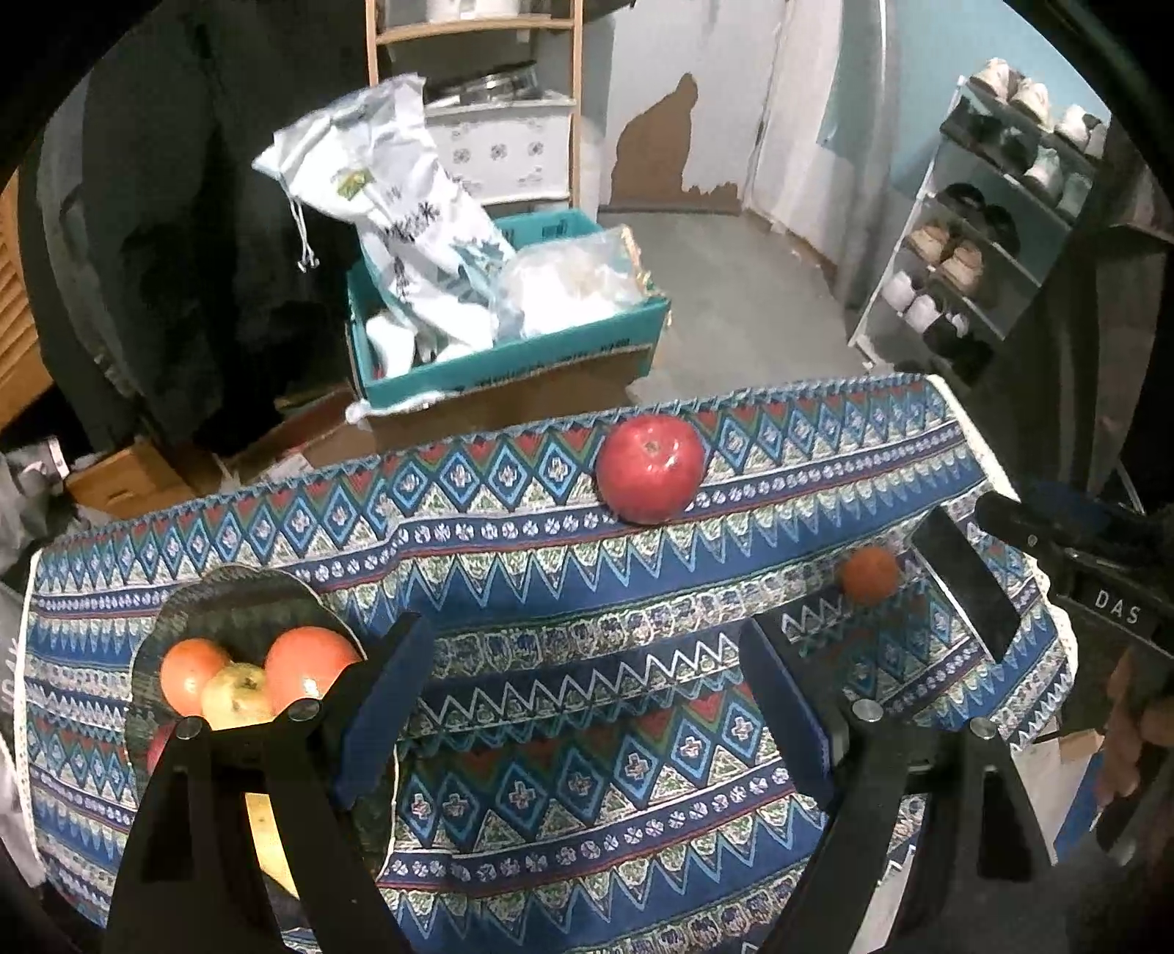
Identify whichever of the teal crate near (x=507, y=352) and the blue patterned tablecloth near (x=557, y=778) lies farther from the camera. the teal crate
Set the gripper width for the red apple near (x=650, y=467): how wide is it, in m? about 0.072 meters
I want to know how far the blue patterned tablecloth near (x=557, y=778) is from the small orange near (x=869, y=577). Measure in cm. about 24.9 centimeters
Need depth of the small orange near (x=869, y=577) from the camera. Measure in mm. about 275 millimeters
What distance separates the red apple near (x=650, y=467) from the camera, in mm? about 274 millimeters
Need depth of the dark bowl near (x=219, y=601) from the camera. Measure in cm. about 24.4 centimeters
